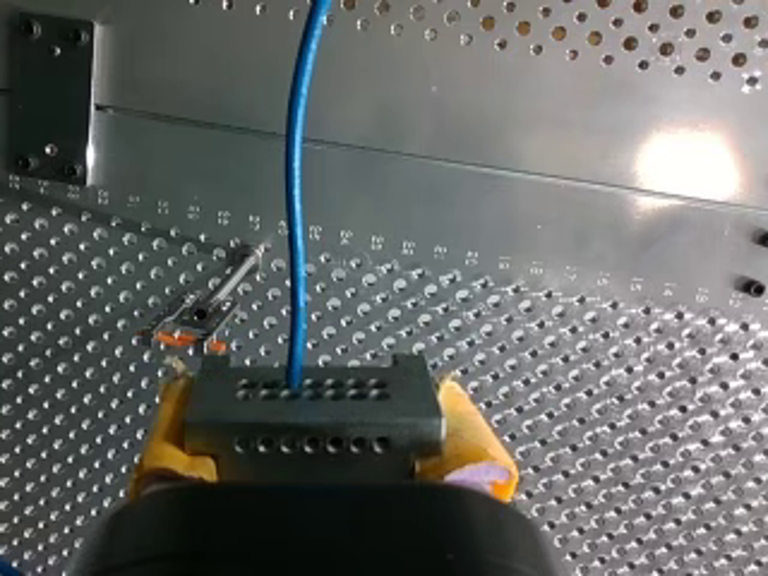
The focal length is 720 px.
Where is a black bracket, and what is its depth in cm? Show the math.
Position in the image: (51, 42)
Edge pixels: (11, 97), (92, 99)
Size in the image = sqrt((92 - 11)^2 + (99 - 97)^2) = 81 px
True size ≈ 5.3 cm
Distance = focal length * true size / size in the image = 720 * 5.3 / 81 = 47.1 cm
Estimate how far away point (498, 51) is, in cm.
41.7
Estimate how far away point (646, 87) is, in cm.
41.3
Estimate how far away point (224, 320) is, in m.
0.342
